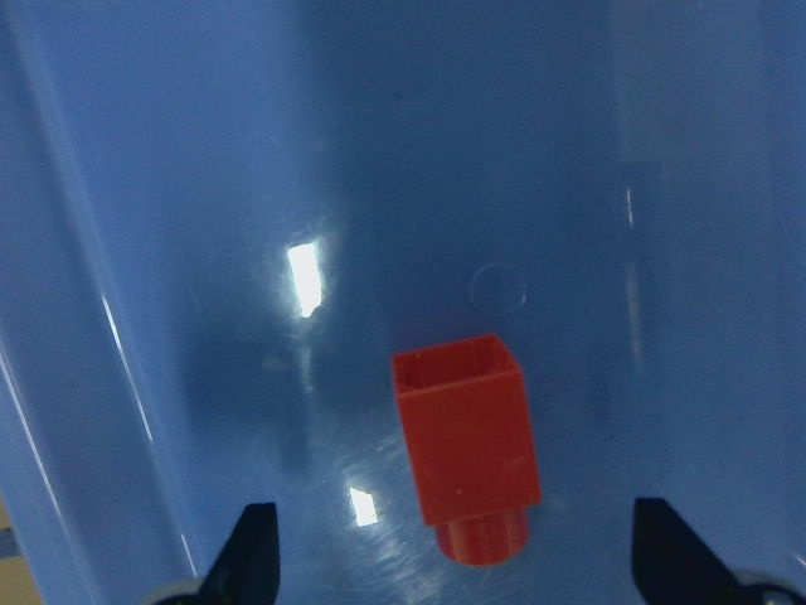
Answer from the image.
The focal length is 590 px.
Am I right that the red block seen at x=466, y=455 is wider than 1.7 centimeters? Reply YES or NO.
Answer: YES
Give the depth of the red block seen at x=466, y=455 relative to the camera. Answer in a sentence.
Answer: The camera is 14.9 centimeters from the red block seen at x=466, y=455.
How long is the red block seen at x=466, y=455, measured along its longest visible side? Tell me briefly.
Answer: 6.1 centimeters end to end.
